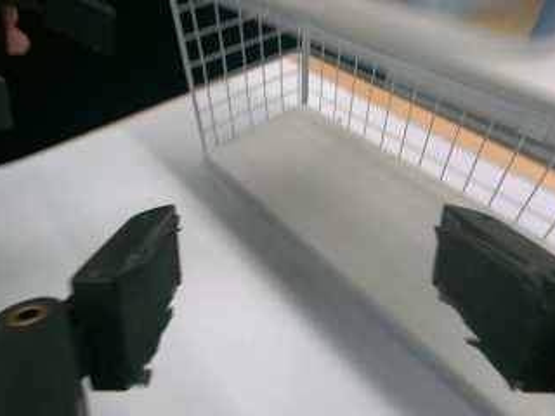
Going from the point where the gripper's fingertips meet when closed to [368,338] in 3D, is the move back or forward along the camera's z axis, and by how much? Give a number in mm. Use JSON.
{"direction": "forward", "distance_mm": 168}

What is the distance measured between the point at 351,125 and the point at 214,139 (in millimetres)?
169

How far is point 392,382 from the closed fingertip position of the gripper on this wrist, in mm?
197

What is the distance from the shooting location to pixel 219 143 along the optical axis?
0.442m

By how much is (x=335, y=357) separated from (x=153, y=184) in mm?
266

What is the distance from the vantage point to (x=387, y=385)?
257 millimetres

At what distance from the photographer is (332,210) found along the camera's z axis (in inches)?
14.02

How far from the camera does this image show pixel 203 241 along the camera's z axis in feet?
1.165

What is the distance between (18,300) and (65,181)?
6.19 inches

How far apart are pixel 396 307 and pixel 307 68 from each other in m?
0.315

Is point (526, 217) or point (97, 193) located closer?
point (526, 217)

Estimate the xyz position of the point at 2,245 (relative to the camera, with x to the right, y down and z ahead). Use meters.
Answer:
(-0.270, 0.037, 0.366)

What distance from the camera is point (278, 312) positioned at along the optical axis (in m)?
0.300

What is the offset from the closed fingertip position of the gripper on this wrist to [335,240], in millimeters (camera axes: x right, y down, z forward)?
(43, 22, 220)

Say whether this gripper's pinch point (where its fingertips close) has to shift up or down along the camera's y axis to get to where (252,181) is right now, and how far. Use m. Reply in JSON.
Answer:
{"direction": "up", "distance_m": 0.034}

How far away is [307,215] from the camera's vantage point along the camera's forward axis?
0.353 meters

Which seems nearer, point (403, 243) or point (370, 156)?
point (403, 243)

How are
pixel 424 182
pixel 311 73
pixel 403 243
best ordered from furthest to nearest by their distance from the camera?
pixel 311 73, pixel 424 182, pixel 403 243

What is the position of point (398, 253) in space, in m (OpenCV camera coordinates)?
(0.101, 0.038, 0.316)

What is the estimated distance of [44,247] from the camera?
1.185 ft

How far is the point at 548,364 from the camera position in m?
0.070

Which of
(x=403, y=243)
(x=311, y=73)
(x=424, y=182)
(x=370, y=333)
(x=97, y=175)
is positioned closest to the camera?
(x=370, y=333)

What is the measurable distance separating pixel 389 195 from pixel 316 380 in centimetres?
18.7

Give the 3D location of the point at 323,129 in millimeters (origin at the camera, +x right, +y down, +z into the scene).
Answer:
(55, -94, 448)

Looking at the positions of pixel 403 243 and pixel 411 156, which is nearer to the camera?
pixel 403 243

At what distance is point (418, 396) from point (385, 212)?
0.157 metres

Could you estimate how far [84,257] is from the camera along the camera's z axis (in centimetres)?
34.9
